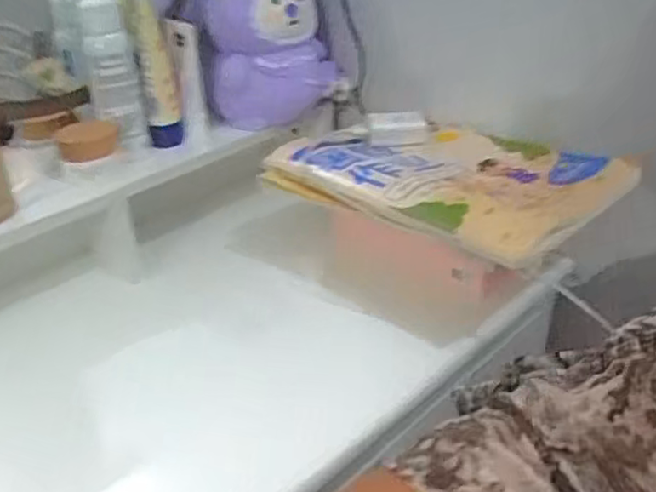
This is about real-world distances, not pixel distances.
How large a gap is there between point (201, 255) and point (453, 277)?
248 millimetres

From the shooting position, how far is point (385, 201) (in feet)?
1.670

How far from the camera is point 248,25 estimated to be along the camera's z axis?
629 millimetres

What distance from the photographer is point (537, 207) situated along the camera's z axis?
0.485 m

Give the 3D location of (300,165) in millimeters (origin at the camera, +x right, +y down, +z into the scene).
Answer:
(-27, -74, 576)

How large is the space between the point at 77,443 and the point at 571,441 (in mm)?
406

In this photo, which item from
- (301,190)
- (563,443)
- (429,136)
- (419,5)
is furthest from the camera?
(419,5)

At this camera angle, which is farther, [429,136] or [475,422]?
[429,136]

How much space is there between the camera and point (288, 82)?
25.47 inches

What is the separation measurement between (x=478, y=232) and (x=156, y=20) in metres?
0.361

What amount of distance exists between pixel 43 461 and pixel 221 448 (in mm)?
156

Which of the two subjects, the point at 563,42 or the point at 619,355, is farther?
the point at 563,42

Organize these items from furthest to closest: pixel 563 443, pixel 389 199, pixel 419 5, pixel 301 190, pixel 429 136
1. pixel 419 5
2. pixel 429 136
3. pixel 301 190
4. pixel 389 199
5. pixel 563 443

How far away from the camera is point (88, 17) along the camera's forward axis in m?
0.537

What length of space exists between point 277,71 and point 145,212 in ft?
0.698

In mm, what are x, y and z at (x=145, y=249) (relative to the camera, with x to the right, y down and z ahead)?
(-182, 4, 603)

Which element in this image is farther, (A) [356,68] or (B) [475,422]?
(A) [356,68]

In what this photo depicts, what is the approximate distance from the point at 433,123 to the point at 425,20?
226 mm

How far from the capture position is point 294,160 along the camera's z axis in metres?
0.584

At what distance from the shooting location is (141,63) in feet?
1.916

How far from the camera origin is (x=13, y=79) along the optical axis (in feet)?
3.989

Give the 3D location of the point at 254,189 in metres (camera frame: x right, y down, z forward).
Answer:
(-0.083, -0.063, 0.689)

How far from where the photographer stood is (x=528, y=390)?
0.350 metres
